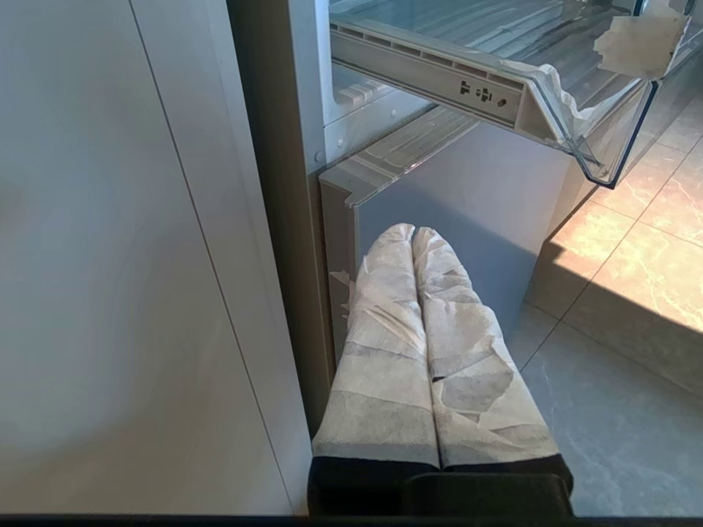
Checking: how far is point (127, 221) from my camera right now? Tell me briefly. Maybe 36 cm.
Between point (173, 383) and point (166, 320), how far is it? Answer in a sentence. My estimate is 9 cm.
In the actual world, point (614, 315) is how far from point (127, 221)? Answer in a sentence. It's about 134 cm.
